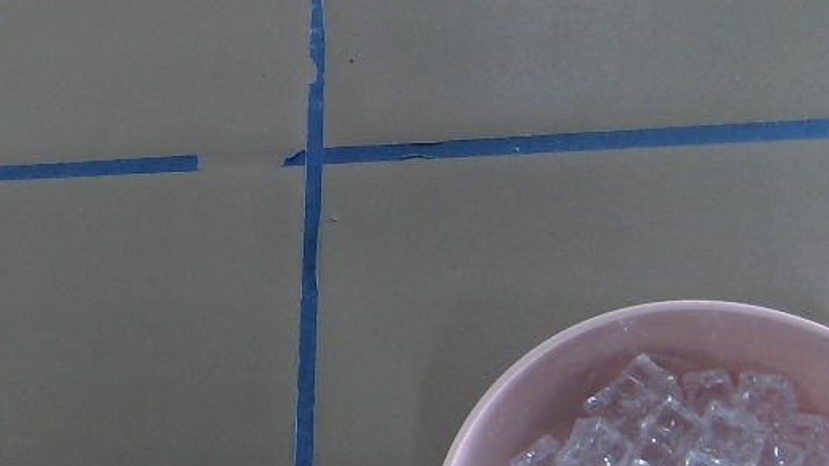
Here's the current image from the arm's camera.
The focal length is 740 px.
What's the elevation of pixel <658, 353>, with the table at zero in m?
0.05 m

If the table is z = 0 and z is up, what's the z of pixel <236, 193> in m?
0.00 m

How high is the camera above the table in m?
0.40 m

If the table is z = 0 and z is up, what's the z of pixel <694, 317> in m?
0.09 m

